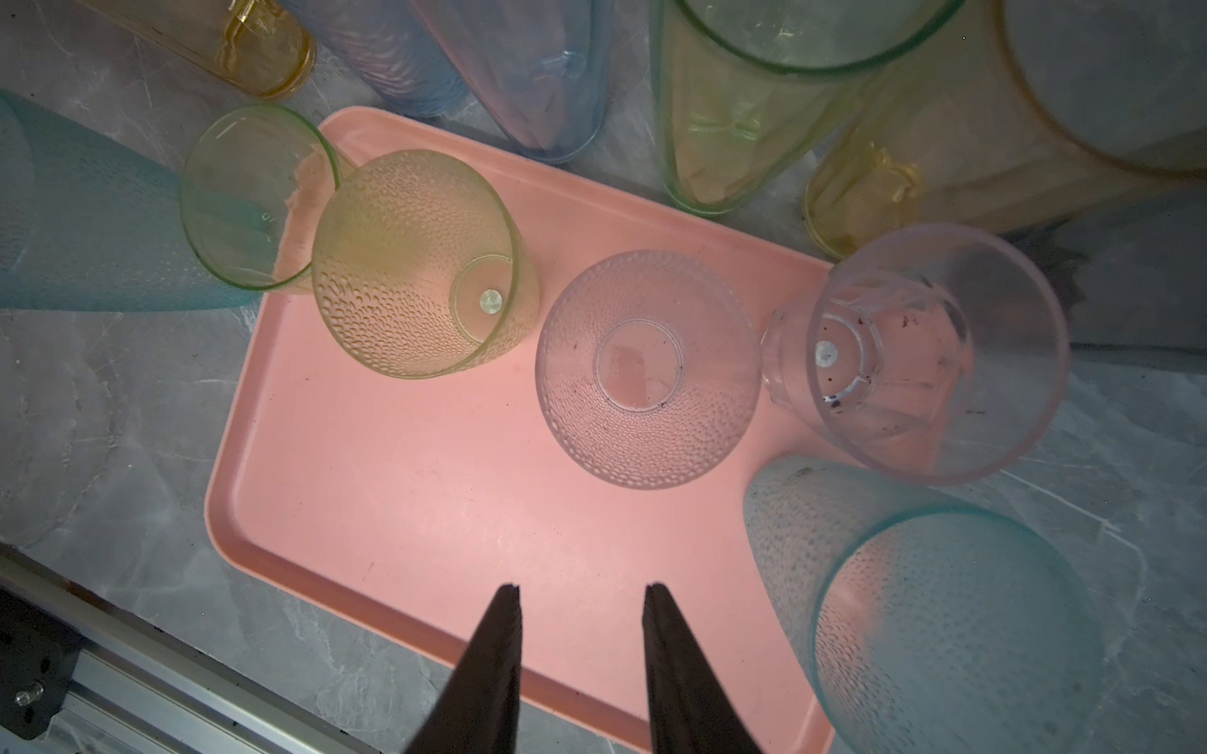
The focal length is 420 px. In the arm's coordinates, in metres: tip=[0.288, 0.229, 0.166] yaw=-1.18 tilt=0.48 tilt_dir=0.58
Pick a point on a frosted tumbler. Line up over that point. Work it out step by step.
Frosted tumbler: pixel (877, 367)
Going straight down, the gripper lands at: (618, 465)
Offset right in the picture ≈ 0.140 m
Offset up in the picture ≈ 0.053 m
Picture right, in the arm's axes = (cos(yaw), sin(yaw)) = (cos(-1.18), sin(-1.18)) = (0.381, -0.925)
Picture up, in the arm's axes = (-sin(yaw), cos(yaw)) = (0.925, 0.381)
Move = offset right × picture right + offset up × picture up = 0.140 × (0.381, -0.925) + 0.053 × (0.925, 0.381) = (0.102, -0.109) m
New position = tip + move = (0.288, 0.229) + (0.102, -0.109) = (0.390, 0.120) m
Distance to move = √(0.102² + (-0.109)²) = 0.149 m
Already lined up (within 0.02 m)? 0.149 ≥ 0.02, so no
